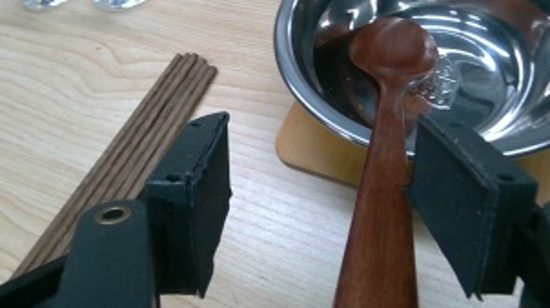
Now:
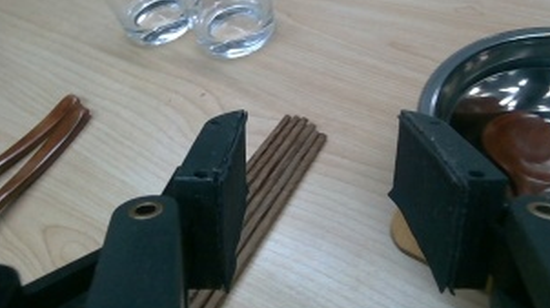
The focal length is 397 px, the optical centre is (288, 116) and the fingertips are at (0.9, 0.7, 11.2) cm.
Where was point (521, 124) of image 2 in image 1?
[387, 31]
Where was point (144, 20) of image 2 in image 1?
out of view
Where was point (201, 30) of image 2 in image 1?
out of view
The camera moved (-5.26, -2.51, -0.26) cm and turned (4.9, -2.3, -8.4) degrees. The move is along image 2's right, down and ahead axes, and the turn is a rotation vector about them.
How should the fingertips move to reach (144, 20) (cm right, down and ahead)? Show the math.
In image 1: out of view, so can't triangulate
Depth by eye ≈ 32.3 cm
Right of the camera = (x − centre x) × depth ÷ focal length = (144 − 288) × 32.3 ÷ 397 = -11.7 cm
Down from the camera = (y − centre y) × depth ÷ focal length = (20 − 116) × 32.3 ÷ 397 = -7.8 cm
Offset = (right, down, depth) − fingertips = (-11.7, -7.8, 32.3) − (0.9, 0.7, 11.2) = (-12.6, -8.5, 21.1) cm
If I closed now, would that point be between the fingertips? no
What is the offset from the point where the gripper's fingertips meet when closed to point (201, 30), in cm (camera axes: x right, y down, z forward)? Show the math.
In image 1: out of view, so can't triangulate
Depth by eye ≈ 28.8 cm
Right of the camera = (x − centre x) × depth ÷ focal length = (201 − 288) × 28.8 ÷ 397 = -6.3 cm
Down from the camera = (y − centre y) × depth ÷ focal length = (30 − 116) × 28.8 ÷ 397 = -6.2 cm
Offset = (right, down, depth) − fingertips = (-6.3, -6.2, 28.8) − (0.9, 0.7, 11.2) = (-7.2, -6.9, 17.6) cm
If I closed now, would that point be between the fingertips? no
